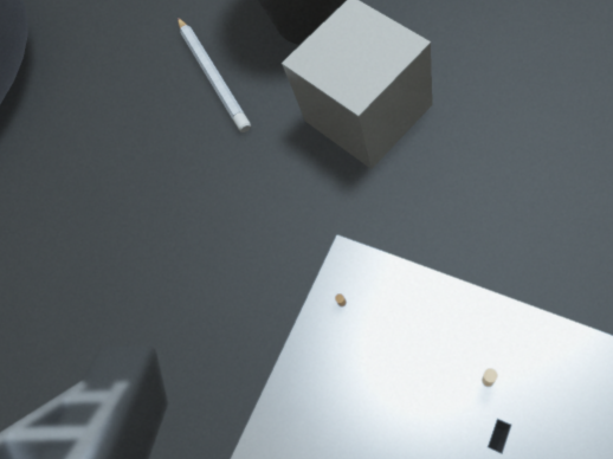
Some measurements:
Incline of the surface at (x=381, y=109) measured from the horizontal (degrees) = 90
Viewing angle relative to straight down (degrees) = 26
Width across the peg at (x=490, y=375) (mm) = 6
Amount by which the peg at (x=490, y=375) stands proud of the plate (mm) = 16
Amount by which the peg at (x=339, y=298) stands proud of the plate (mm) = 8
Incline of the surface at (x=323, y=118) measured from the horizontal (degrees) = 90
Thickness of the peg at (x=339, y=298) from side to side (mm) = 5
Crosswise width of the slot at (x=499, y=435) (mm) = 6
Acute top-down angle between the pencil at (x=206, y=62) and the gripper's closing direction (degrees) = 61
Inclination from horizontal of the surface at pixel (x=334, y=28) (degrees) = 0
